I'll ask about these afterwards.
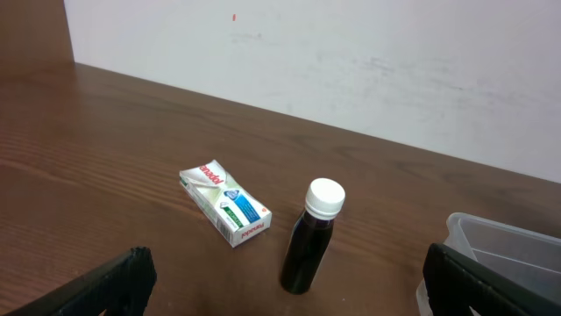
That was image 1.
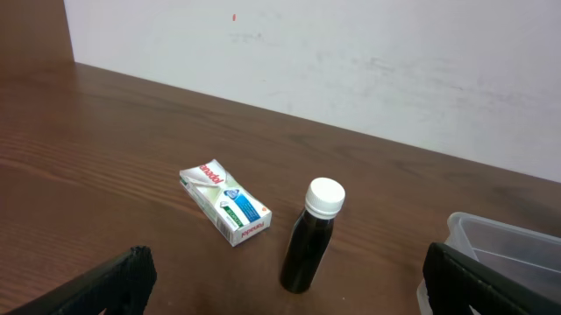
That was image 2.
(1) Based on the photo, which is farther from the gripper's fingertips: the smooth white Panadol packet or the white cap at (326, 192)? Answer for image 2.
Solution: The smooth white Panadol packet
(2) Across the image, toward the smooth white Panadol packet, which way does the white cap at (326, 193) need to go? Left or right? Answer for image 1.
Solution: Left
